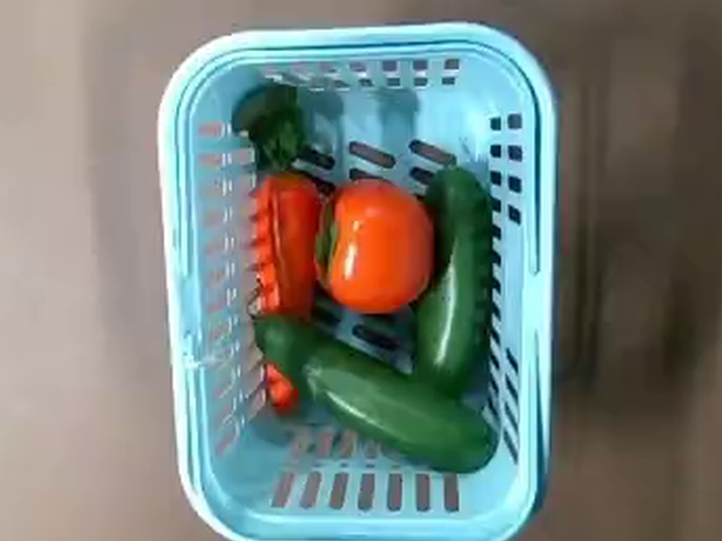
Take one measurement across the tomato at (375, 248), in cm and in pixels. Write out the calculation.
True span ≈ 8.2 cm
Edges: (375, 179), (375, 312)
Span in the image = 312 - 179 = 133 px
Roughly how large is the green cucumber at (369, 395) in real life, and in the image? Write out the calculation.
True span ≈ 16.7 cm
Edges: (254, 334), (488, 459)
Span in the image = √((488 - 254)² + (459 - 334)²) = 265 px
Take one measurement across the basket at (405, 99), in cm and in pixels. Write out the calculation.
True span ≈ 19.8 cm
Edges: (169, 288), (552, 288)
Span in the image = 552 - 169 = 383 px
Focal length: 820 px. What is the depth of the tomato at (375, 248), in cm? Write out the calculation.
Distance = focal length · true span / span in the image = 820 · 8.2 / 133 = 50.6 cm
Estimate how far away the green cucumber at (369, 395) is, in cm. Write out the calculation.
Distance = focal length · true span / span in the image = 820 · 16.7 / 265 = 51.7 cm
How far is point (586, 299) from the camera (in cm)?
55.7
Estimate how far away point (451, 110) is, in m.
0.541
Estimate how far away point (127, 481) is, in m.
0.618
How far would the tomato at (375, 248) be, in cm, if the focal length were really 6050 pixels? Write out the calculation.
Distance = focal length · true span / span in the image = 6050 · 8.2 / 133 = 373.0 cm
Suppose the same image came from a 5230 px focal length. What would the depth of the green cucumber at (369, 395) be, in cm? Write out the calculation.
Distance = focal length · true span / span in the image = 5230 · 16.7 / 265 = 329.6 cm
